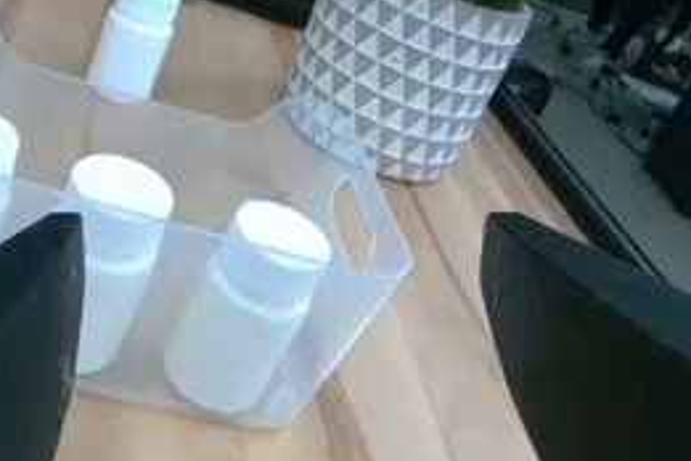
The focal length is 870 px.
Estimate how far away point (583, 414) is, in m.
0.089
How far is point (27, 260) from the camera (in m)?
0.089
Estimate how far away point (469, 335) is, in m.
0.430
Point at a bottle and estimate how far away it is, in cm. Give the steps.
Location: (247, 306)
Edge pixels: (196, 405), (297, 212)
Size in pixels = sqrt((297 - 196)**2 + (405 - 212)**2) = 218 px
True size ~ 7.8 cm
Distance = focal length * true size / size in pixels = 870 * 7.8 / 218 = 31.1 cm
